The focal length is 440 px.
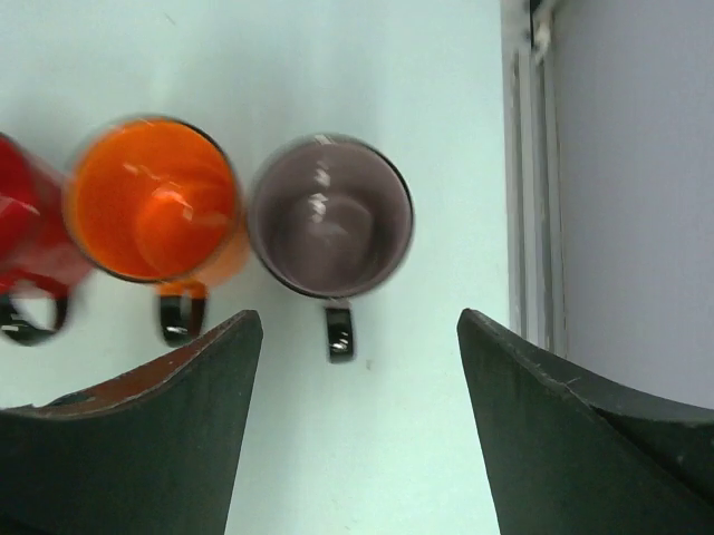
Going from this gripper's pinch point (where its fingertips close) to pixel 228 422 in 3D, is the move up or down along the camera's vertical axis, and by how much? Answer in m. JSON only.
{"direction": "down", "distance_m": 0.024}

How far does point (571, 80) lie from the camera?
1.101ft

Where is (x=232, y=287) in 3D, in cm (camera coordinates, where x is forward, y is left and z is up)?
(30.2, 9.0, -1.2)

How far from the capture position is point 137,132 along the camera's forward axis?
9.19 inches

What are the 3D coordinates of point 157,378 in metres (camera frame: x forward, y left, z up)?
(0.087, 0.041, -0.022)

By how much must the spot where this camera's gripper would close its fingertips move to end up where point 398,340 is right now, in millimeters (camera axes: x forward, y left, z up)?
(162, -27, -33)

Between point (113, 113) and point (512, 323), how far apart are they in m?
0.328

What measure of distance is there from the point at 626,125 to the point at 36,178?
0.347 meters

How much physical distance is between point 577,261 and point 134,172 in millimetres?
311

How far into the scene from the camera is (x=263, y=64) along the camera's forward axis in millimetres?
328

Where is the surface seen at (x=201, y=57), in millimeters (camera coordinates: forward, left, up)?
(323, 120, 159)

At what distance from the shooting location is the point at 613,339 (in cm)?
29.0

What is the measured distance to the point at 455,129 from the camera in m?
0.339

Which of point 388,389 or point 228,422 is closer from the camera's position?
point 228,422

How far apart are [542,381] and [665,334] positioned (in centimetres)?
21.4

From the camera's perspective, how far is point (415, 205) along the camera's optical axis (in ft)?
1.072

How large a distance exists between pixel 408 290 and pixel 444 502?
14.9 cm

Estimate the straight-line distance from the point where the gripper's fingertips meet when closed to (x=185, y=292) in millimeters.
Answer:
125

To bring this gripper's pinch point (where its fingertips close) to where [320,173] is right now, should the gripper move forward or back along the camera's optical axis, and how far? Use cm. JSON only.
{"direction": "forward", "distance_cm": 10.9}

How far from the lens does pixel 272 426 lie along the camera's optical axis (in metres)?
0.293

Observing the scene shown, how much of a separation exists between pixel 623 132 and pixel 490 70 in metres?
0.119

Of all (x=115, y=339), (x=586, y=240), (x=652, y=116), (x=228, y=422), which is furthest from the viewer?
(x=586, y=240)

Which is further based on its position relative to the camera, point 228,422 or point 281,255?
point 281,255

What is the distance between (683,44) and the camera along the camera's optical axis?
9.33 inches

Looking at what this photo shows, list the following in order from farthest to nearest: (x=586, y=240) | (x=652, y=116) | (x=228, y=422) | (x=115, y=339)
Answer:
1. (x=586, y=240)
2. (x=115, y=339)
3. (x=652, y=116)
4. (x=228, y=422)

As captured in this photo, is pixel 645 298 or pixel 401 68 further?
pixel 401 68

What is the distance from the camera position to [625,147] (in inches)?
11.01
